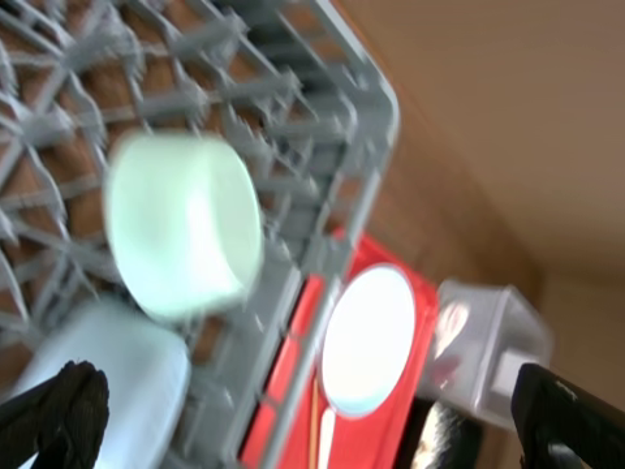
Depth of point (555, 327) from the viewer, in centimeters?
104.9
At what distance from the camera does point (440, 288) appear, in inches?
26.2
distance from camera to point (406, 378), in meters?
0.616
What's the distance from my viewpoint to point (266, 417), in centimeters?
32.9
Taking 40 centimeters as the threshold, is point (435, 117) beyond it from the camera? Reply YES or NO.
YES.
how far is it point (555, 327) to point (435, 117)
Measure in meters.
0.743
